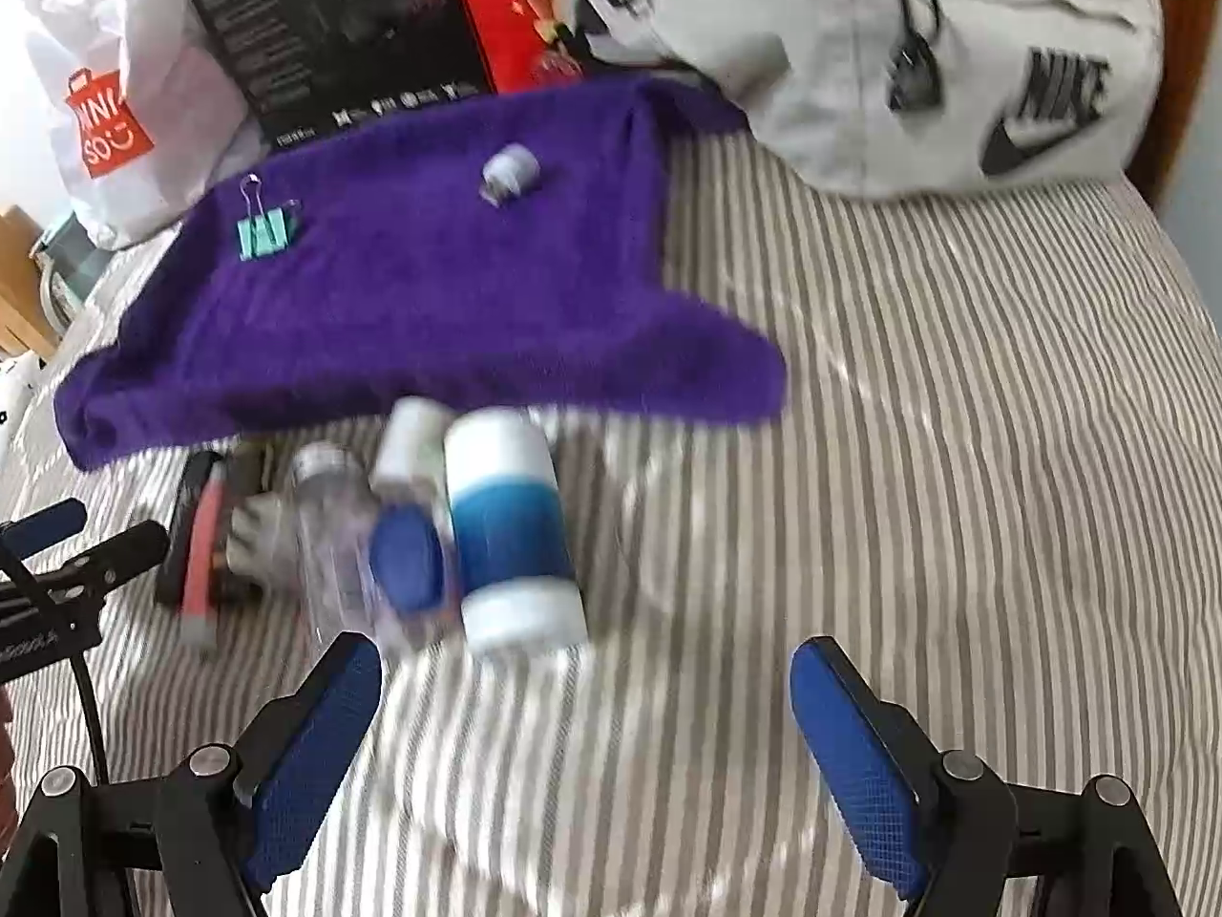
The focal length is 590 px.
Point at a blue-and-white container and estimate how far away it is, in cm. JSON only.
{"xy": [524, 602], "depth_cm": 15.8}
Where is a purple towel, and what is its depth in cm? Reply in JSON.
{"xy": [408, 287], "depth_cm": 27.1}
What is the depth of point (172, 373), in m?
0.291
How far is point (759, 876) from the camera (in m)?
0.138
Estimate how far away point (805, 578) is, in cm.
17.7
